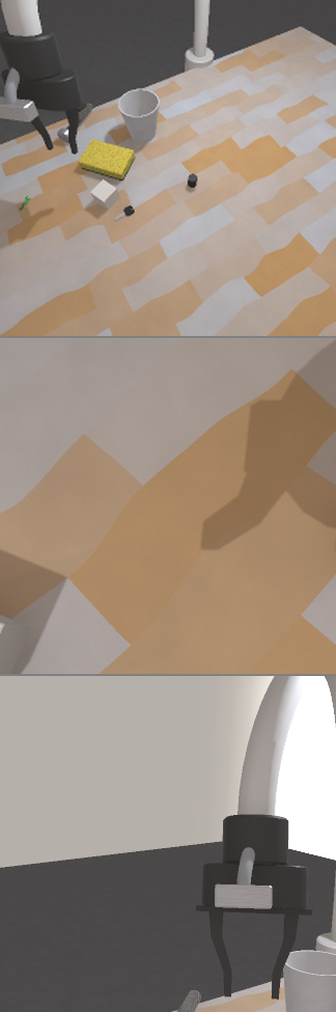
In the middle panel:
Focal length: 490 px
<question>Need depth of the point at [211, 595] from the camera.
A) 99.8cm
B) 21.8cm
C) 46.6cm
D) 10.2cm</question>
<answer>B) 21.8cm</answer>
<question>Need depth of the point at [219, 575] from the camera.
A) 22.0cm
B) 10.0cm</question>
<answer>A) 22.0cm</answer>
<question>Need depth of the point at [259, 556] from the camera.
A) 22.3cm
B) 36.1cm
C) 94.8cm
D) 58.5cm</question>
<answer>A) 22.3cm</answer>
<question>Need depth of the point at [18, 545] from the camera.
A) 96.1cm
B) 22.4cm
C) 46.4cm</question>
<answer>B) 22.4cm</answer>
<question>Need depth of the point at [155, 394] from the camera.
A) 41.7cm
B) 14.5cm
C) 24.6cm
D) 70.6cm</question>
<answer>C) 24.6cm</answer>
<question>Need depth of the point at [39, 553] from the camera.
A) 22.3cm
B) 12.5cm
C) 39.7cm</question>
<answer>A) 22.3cm</answer>
